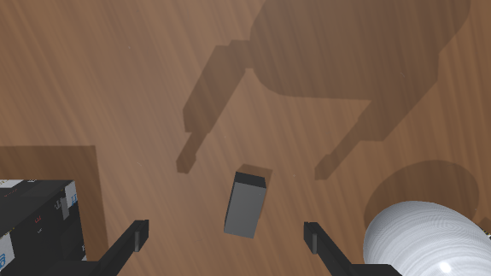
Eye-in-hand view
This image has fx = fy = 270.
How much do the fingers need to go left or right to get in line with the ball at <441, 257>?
Right by 10.3 cm
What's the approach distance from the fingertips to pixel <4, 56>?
2.4 cm
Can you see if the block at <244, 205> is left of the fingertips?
No
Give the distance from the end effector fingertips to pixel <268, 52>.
10.4 cm
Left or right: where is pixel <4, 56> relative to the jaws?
Left
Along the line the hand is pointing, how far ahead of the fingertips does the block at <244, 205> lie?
2.4 cm
